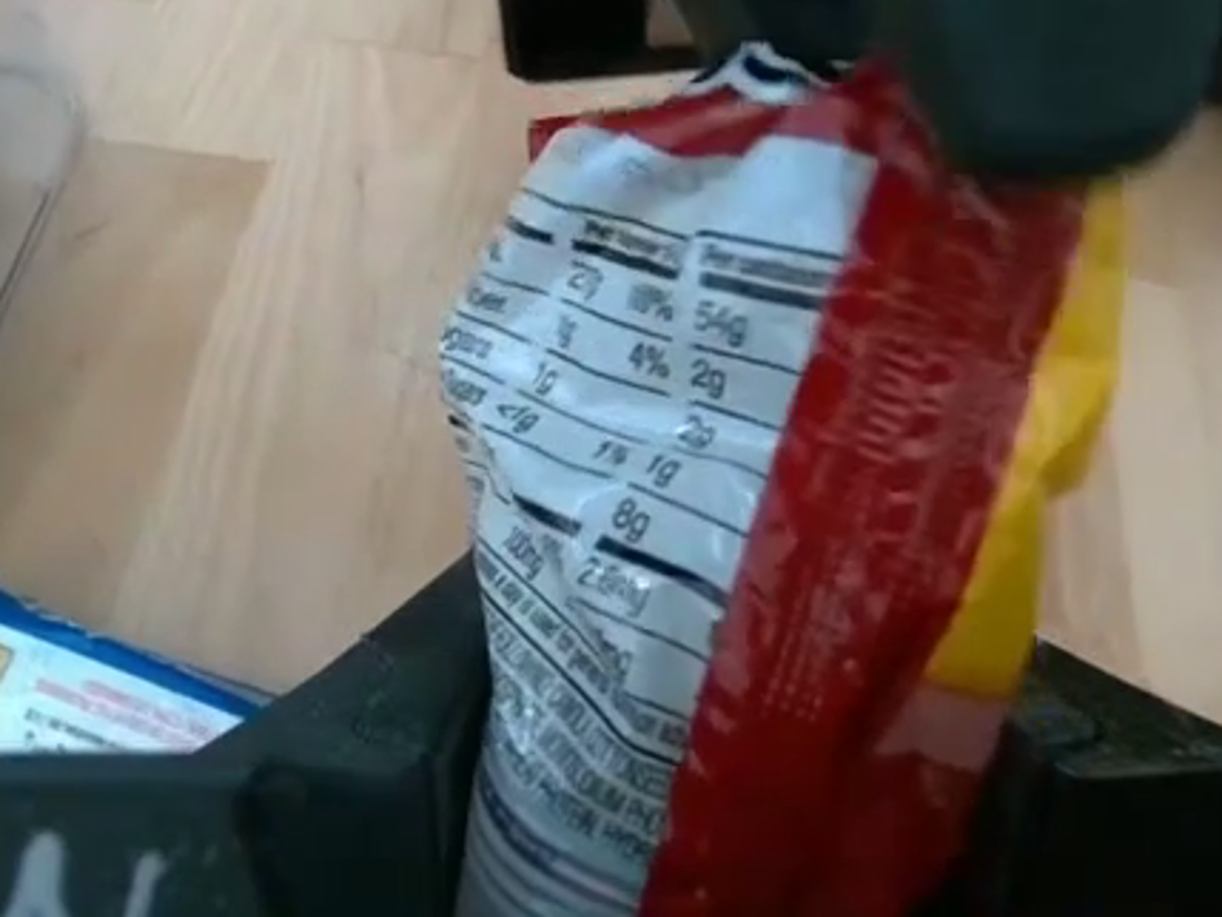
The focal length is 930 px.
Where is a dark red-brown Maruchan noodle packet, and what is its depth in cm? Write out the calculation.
Pixel: (781, 340)
Edge pixels: (471, 486), (1061, 486)
Apparent size = 1061 - 471 = 590 px
True size ~ 4.0 cm
Depth = focal length * true size / apparent size = 930 * 4.0 / 590 = 6.3 cm
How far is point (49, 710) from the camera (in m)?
0.14
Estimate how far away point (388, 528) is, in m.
0.19
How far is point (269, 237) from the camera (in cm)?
22.4
